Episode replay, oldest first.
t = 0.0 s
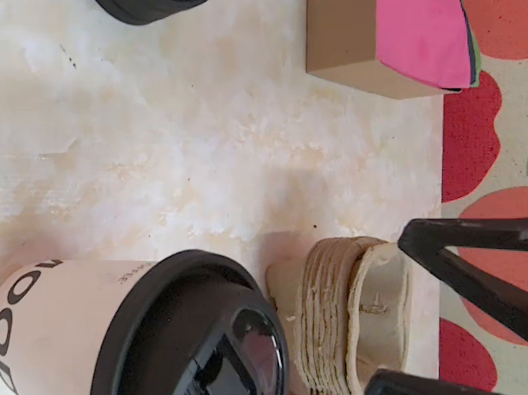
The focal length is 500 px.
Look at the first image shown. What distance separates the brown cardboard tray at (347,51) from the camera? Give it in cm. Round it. 44 centimeters
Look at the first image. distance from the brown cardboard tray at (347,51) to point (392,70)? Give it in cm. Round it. 4 centimeters
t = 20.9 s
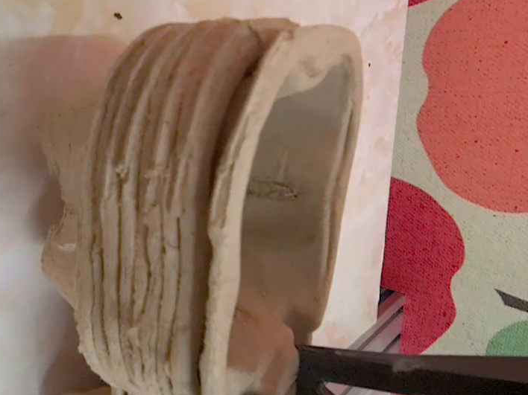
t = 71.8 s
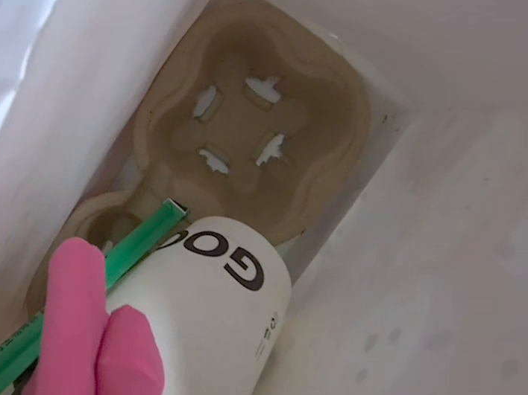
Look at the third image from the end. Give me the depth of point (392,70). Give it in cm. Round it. 46 centimeters
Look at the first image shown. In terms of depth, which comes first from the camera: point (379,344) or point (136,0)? point (136,0)
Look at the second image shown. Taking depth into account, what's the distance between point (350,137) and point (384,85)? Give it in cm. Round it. 28 centimeters
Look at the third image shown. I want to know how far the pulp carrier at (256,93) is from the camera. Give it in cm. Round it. 29 centimeters
